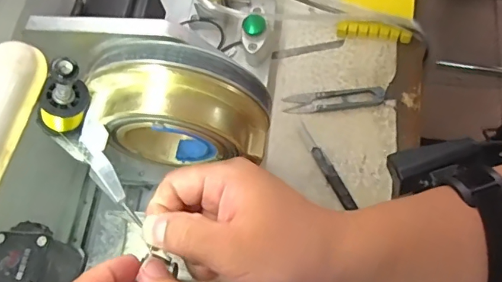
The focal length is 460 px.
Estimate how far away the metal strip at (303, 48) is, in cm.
50.3
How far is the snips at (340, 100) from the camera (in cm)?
47.4
